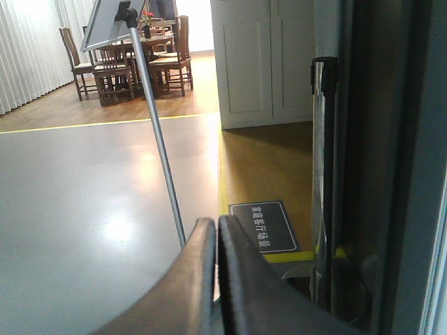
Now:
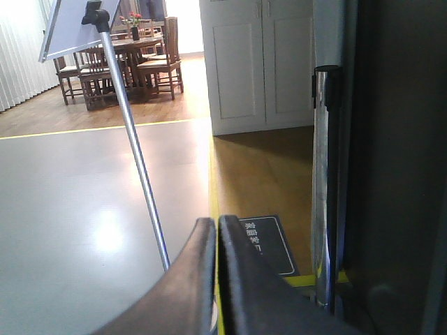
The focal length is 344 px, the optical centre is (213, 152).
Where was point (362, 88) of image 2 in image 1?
[357, 78]
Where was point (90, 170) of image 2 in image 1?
[106, 160]
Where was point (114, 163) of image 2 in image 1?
[128, 154]
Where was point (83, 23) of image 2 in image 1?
[115, 20]
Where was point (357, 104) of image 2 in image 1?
[353, 92]
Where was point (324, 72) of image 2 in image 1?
[321, 62]
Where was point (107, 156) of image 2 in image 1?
[121, 148]
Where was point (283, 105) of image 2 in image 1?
[290, 100]
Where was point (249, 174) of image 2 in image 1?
[256, 165]
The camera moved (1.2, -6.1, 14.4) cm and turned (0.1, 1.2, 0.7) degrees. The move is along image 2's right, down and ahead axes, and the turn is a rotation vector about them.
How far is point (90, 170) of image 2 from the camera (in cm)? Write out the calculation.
Match in image 1: (106, 160)
Lens distortion: small
Corrected for the turn = (106, 160) rotated by (-0.1, -1.2, -0.7) degrees = (98, 162)
Shift in x = 98 - 90 = 8 px, too small to triangulate
Depth by eye: about 282.4 cm
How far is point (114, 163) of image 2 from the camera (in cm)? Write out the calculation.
Match in image 1: (128, 154)
Lens distortion: small
Corrected for the turn = (128, 154) rotated by (-0.1, -1.2, -0.7) degrees = (120, 156)
Shift in y = 156 - 163 = -7 px, too small to triangulate
Depth by eye: about 289.8 cm
